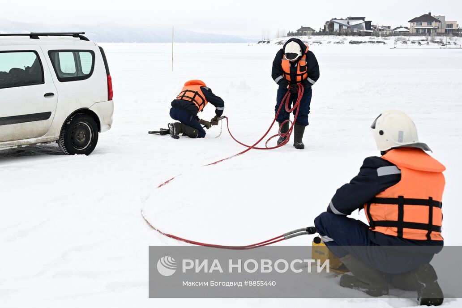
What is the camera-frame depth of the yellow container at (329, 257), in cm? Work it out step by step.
Edge pixels: (314, 237), (347, 272)
Actual span parallel to the image plane ≈ 36.2 cm
Apparent span = √((347 − 314)² + (272 − 237)²) = 48 px
Focal length ≈ 560 px
Distance = focal length × actual span / apparent span = 560 × 36.2 / 48 = 422.3 cm
